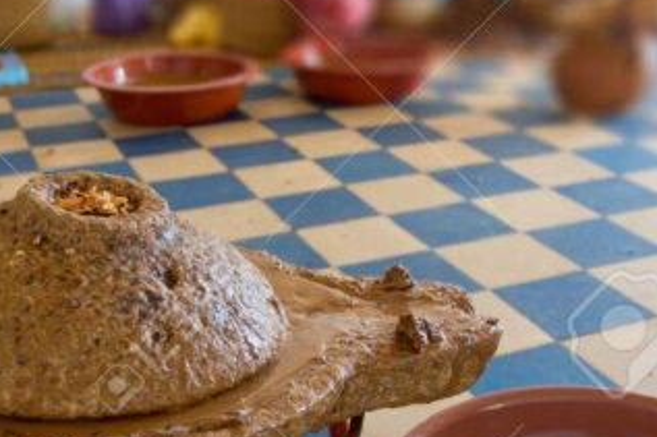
What distance is the red plastic bowl at (170, 85) from the camera at? A rough figure will do. Tell me briefly.
Answer:
Roughly 2.6 metres.
What's the camera's distance to the spot at (50, 431)? A rough figure will do. Tell me briefly.
Answer:
Looks like 0.8 metres.
What's the camera's distance to the spot at (135, 377)? A rough figure will do. Tell me briefly.
Answer:
It's roughly 0.8 metres from the lens.
Tell me how far into the scene the spot at (152, 59) sits, measured from the camera. A rough figure will do. Tell me briefly.
Answer:
Maybe 2.7 metres.
How far is the spot at (135, 377) away from the red plastic bowl at (170, 85)? A rough figure will do. Tell me briefly.
Answer:
About 1.9 metres, straight-line.
Range to the spot at (42, 50)? A rough figure will do. Tell me briefly.
Answer:
The spot at (42, 50) sits about 3.0 metres away.
